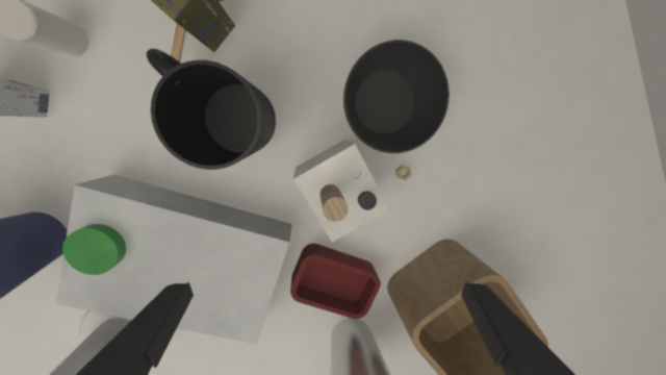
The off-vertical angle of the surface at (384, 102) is 90°.
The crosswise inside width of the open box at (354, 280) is 0.053 m.
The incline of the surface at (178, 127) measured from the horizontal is 90°.
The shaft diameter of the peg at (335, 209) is 0.020 m.
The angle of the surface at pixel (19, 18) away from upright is 90°.
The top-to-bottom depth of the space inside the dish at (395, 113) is 0.044 m.
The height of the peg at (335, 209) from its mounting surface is 0.049 m.
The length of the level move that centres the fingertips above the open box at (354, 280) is 0.146 m.
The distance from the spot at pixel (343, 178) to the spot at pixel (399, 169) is 0.101 m.
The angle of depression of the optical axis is 76°.
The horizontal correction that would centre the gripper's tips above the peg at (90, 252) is 0.222 m.
